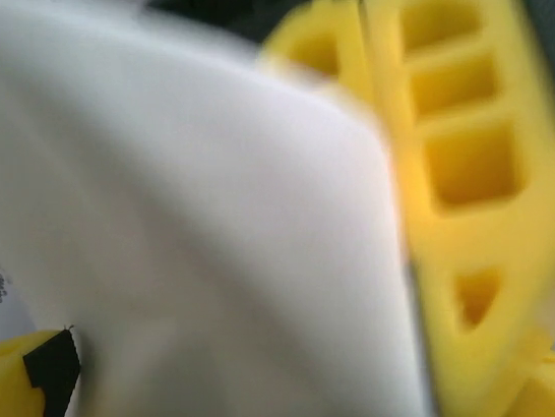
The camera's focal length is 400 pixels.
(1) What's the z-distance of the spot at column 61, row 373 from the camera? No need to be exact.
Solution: 0.09 m
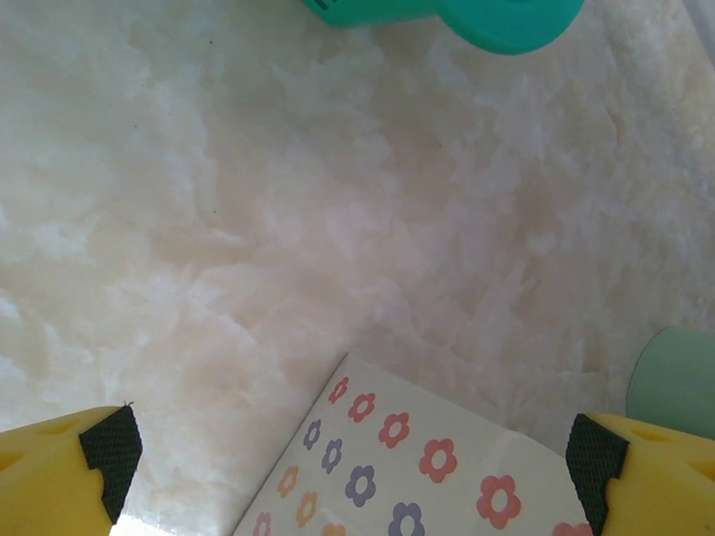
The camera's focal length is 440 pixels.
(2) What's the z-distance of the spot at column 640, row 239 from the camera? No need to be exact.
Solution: 0.33 m
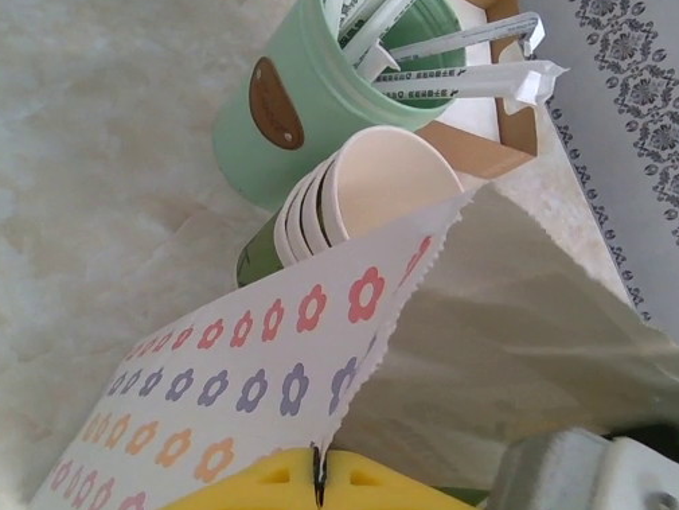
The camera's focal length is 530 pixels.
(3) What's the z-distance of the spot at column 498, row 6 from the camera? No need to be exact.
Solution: 0.60 m
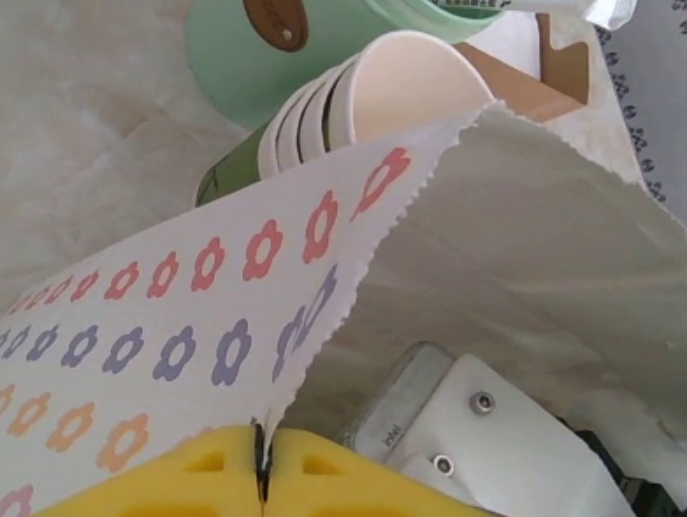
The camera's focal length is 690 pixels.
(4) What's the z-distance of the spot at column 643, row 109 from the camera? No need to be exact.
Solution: 0.74 m
